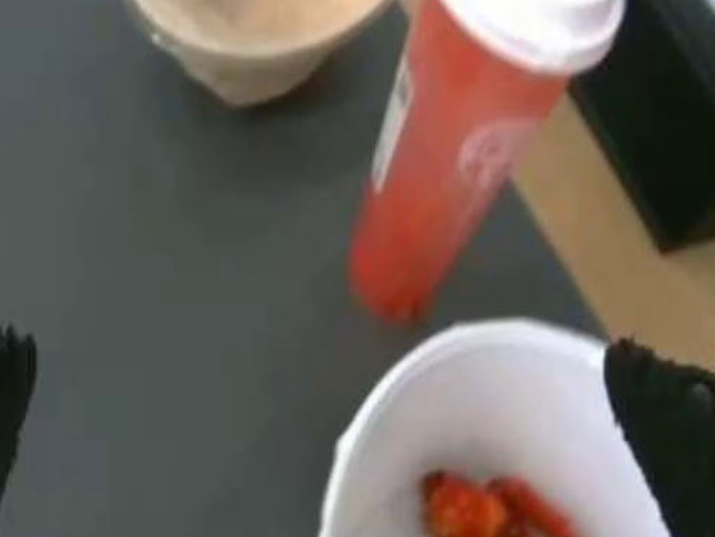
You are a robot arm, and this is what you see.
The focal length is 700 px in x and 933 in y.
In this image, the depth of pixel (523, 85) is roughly 312 mm.
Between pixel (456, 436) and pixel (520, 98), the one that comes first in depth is pixel (520, 98).
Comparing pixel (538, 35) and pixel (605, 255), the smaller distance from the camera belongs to pixel (538, 35).
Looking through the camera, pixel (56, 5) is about 472 mm away.
